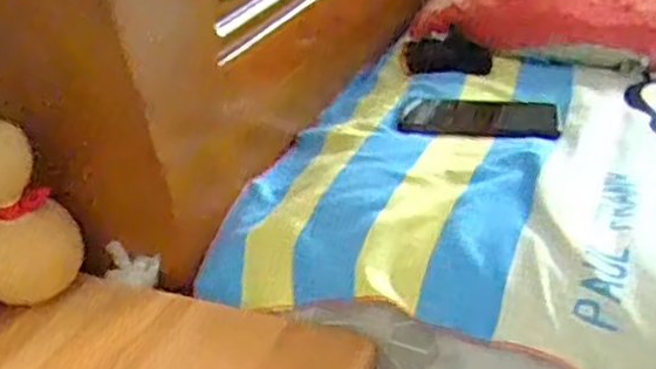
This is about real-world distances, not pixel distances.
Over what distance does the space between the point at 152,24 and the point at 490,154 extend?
0.371 metres

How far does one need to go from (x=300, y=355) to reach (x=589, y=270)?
226mm

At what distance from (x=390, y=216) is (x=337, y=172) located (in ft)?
0.351

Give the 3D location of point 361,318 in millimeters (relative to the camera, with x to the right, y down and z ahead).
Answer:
(26, 105, 618)

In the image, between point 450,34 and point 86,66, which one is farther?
point 450,34

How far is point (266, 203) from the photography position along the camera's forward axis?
0.752 m

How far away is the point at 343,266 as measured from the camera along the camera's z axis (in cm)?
65.8

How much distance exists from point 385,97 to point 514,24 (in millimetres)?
210

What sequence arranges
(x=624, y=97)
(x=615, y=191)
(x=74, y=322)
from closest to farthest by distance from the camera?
(x=74, y=322) → (x=615, y=191) → (x=624, y=97)

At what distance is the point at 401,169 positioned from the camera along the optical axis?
0.730 m

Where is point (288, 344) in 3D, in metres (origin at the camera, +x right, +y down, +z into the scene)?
(-0.032, 0.127, 0.618)

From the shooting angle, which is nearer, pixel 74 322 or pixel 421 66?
pixel 74 322

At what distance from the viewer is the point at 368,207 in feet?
2.266

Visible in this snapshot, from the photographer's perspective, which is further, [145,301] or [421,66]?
[421,66]

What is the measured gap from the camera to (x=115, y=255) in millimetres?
698

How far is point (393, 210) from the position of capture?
0.665m

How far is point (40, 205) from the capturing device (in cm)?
65.9

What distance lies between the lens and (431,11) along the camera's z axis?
1069 millimetres

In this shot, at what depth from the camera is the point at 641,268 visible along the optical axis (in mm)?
597

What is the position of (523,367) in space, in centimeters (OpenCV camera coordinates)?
(14.0, 13.2, 56.9)

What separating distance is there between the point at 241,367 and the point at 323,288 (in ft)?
0.325

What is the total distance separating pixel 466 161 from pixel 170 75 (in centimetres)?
34.6

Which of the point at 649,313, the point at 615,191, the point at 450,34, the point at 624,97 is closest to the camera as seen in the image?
the point at 649,313
